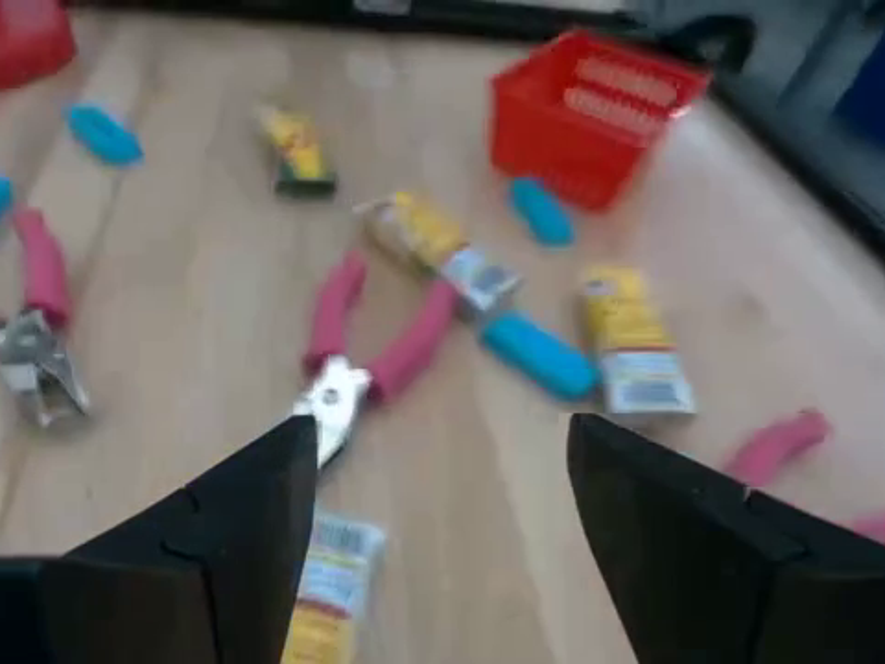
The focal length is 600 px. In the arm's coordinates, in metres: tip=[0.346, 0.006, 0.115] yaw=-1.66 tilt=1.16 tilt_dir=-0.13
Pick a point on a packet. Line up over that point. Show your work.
Packet: at (327, 591)
Going straight down, the gripper lands at: (379, 657)
Error right in the picture: about -0.018 m
Error up in the picture: about 0.014 m
Picture right, in the arm's axes = (cos(yaw), sin(yaw)) = (cos(-1.66), sin(-1.66)) = (-0.089, -0.996)
Picture up, in the arm's axes = (-sin(yaw), cos(yaw)) = (0.996, -0.089)
Move = error right * picture right + error up * picture up = -0.018 * (-0.089, -0.996) + 0.014 * (0.996, -0.089) = (0.016, 0.017) m
Target = tip + move = (0.346, 0.006) + (0.016, 0.017) = (0.362, 0.023) m
Distance to move = sqrt(0.016^2 + 0.017^2) = 0.023 m
Lined up to begin with (within 0.02 m)? 0.023 >= 0.02, so no
